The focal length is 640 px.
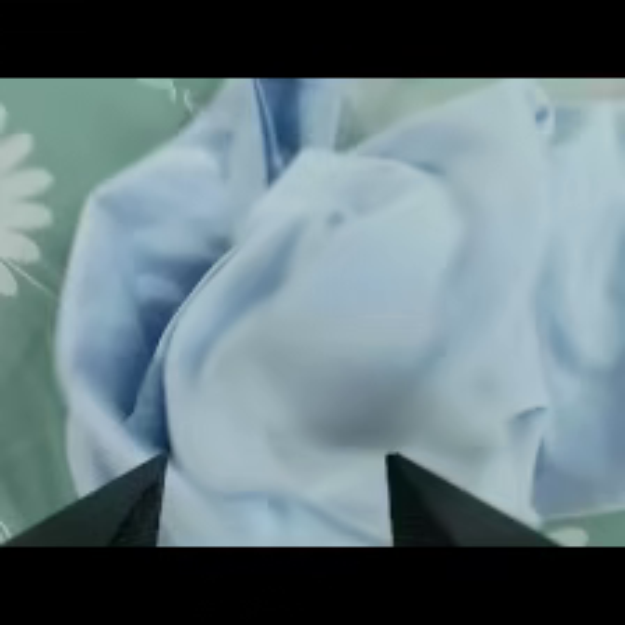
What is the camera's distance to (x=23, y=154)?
321mm

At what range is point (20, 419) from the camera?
1.039 feet

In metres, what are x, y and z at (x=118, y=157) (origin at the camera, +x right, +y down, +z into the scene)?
(-0.074, -0.092, 0.310)

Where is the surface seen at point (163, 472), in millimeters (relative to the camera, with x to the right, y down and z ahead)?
(-31, 37, 186)

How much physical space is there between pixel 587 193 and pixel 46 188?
0.816ft

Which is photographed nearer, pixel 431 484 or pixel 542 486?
pixel 431 484

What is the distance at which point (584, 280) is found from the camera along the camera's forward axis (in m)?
0.265

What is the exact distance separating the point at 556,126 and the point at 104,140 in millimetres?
205

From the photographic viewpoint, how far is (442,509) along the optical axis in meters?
0.152

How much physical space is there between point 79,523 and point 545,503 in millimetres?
206

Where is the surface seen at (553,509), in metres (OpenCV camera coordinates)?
(0.119, 0.068, 0.269)

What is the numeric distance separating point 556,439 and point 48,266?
249mm

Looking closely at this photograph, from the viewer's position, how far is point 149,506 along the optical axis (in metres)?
0.174

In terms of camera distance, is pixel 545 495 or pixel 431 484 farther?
pixel 545 495

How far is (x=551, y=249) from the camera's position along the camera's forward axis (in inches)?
10.48

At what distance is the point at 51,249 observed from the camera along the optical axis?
12.54 inches

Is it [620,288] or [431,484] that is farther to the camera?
[620,288]

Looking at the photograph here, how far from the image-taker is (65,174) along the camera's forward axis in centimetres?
31.7

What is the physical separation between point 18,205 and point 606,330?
279 millimetres

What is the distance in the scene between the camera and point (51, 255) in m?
0.318
